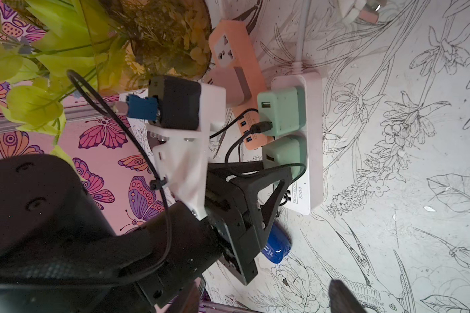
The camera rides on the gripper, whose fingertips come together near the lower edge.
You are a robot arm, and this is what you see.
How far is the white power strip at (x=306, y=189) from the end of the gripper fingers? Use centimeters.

18.7

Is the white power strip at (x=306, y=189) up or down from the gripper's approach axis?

down

